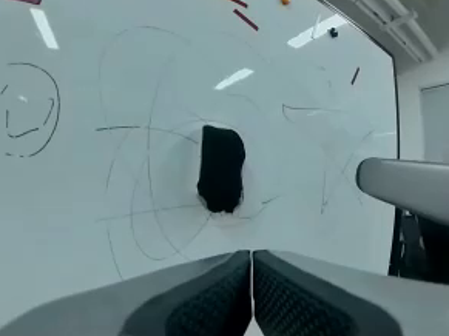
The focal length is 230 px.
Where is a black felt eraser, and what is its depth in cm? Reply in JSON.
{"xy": [222, 150], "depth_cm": 36.0}
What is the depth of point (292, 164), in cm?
48.4
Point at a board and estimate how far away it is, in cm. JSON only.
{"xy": [76, 84], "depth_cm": 28.8}
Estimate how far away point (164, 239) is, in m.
0.336
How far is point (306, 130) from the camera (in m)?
0.516
